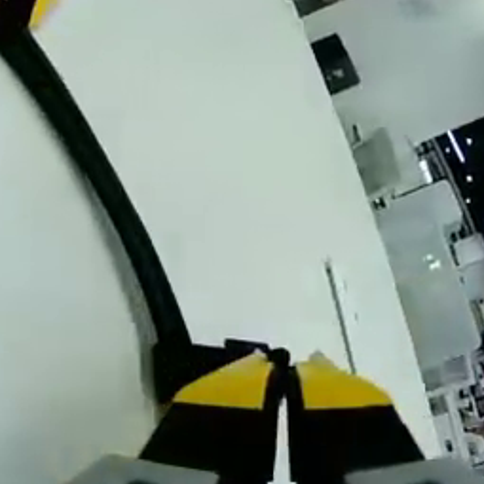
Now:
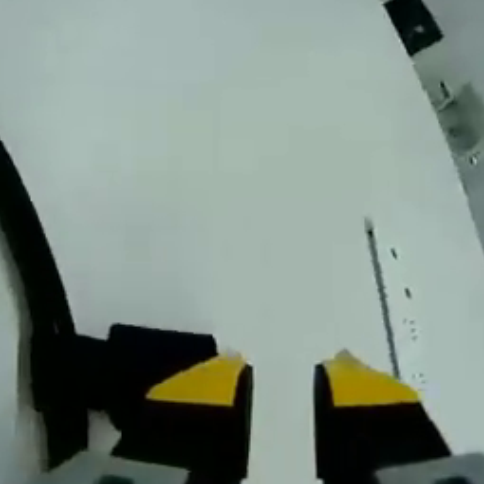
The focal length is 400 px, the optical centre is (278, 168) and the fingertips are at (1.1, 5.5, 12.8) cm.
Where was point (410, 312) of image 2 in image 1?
[359, 335]
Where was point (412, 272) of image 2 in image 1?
[357, 301]
